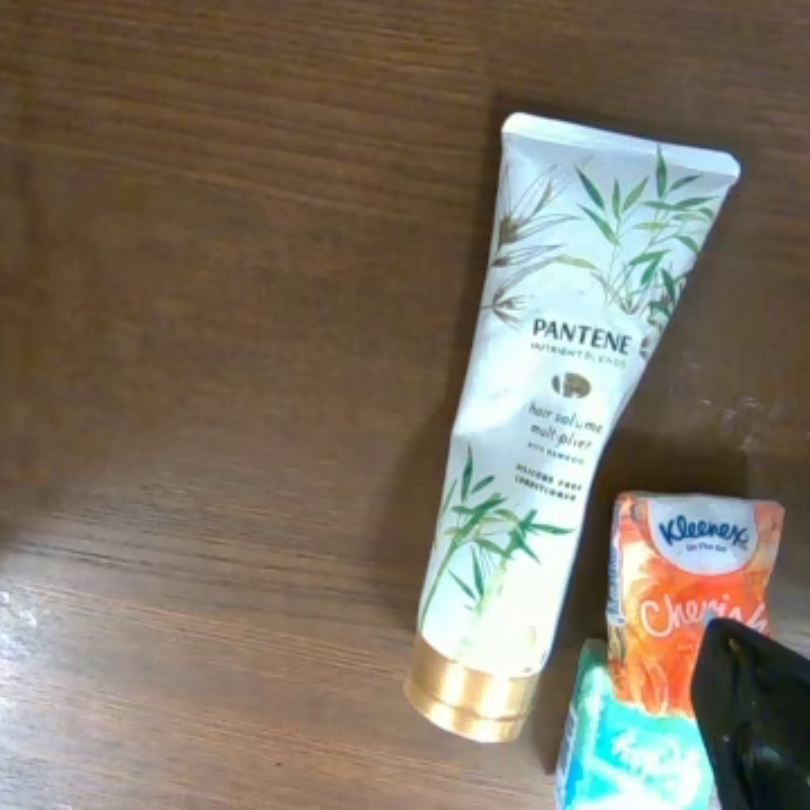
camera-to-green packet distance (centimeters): 27
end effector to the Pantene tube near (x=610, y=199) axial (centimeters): 17
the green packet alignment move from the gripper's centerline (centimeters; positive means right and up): (11, -17)
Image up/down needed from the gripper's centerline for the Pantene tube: up
